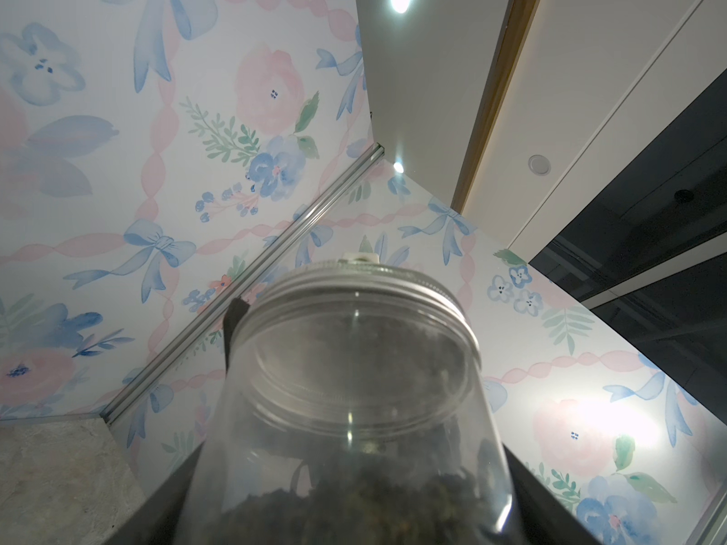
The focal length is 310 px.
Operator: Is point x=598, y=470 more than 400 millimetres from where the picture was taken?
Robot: Yes.
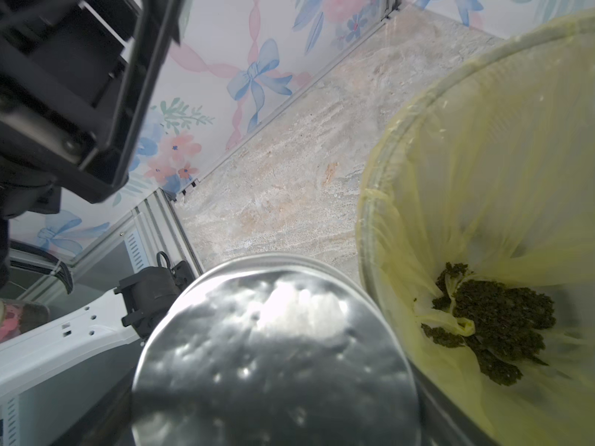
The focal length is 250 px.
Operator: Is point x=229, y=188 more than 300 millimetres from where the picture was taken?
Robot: Yes.
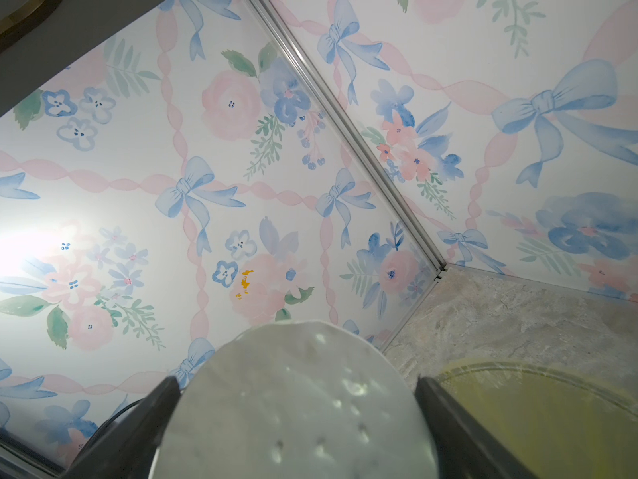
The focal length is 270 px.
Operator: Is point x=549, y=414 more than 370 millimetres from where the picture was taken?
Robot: No.
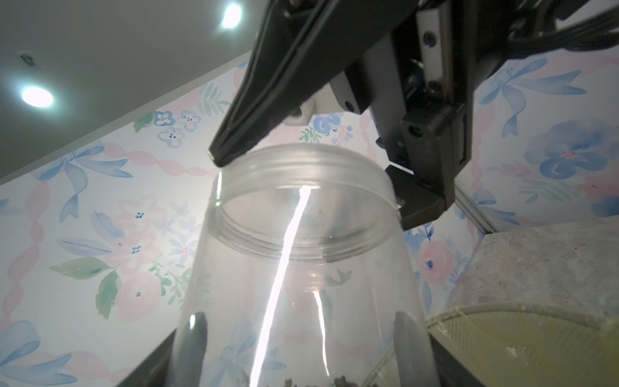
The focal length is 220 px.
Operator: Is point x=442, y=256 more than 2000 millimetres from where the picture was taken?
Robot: No.
